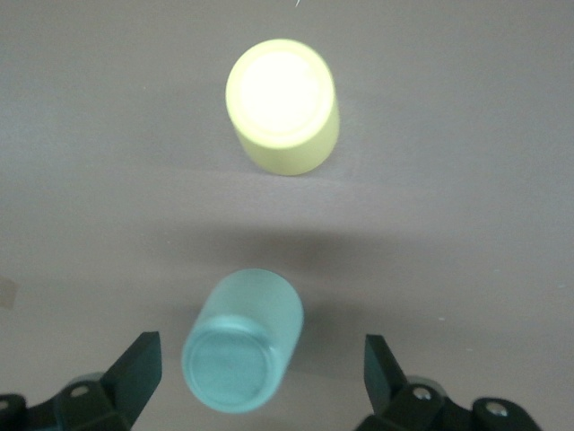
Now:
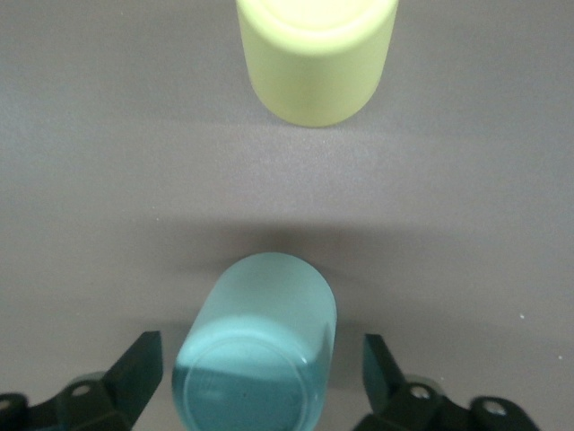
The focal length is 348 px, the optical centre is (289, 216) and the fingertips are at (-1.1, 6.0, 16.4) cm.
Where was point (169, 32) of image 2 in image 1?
[180, 103]
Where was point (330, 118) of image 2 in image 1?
[298, 171]
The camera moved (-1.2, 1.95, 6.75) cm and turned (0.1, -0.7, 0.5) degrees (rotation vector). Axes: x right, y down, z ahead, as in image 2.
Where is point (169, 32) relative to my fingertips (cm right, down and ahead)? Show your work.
Match in image 1: (180, 103)
Lens distortion: small
With the camera's turn undone = (180, 103) rotated by (-0.1, 0.7, -0.5) degrees = (184, 105)
Shift in y = 105 - 32 = 73 px
Pixels from centre = 105 - 216 = -111 px
Depth = (focal length · move down - pixels from centre · move ahead) / shift = (348 · 1.95 - (-111) · 6.75) / 73 = (678.6 - (-749.25)) / 73 = 1427.85 / 73 = 19.6 cm
Right of the camera = (x - centre x) · depth / focal length = (169 - 289) · 19.6 / 348 = -6.8 cm
Down from the camera = (y - centre y) · depth / focal length = (32 - 216) · 19.6 / 348 = -10.4 cm
From the fingertips = (right, down, depth) - fingertips = (-6.8, -10.4, 19.6) - (-1.1, 6.0, 16.4) = (-5.7, -16.4, 3.2) cm
Between the fingers? no
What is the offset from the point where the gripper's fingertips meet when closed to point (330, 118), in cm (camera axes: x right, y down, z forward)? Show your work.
Match in image 1: (298, 171)
Lens distortion: small
With the camera's turn undone = (298, 171) rotated by (-0.1, 0.7, -0.5) degrees = (302, 172)
Shift in y = 172 - 118 = 54 px
Pixels from centre = 172 - 216 = -44 px
Depth = (focal length · move down - pixels from centre · move ahead) / shift = (348 · 1.95 - (-44) · 6.75) / 54 = (678.6 - (-297)) / 54 = 975.6 / 54 = 18.1 cm
Right of the camera = (x - centre x) · depth / focal length = (330 - 289) · 18.1 / 348 = 2.1 cm
Down from the camera = (y - centre y) · depth / focal length = (118 - 216) · 18.1 / 348 = -5.1 cm
From the fingertips = (right, down, depth) - fingertips = (2.1, -5.1, 18.1) - (-1.1, 6.0, 16.4) = (3.2, -11.1, 1.7) cm
Between the fingers? no
